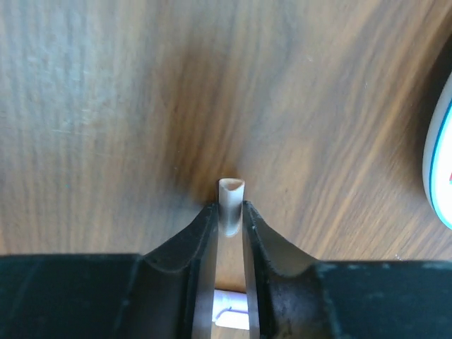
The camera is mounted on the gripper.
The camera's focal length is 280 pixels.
Distance from the fingertips to the small pale pen cap at pixel x=230, y=201: 1.0 cm.
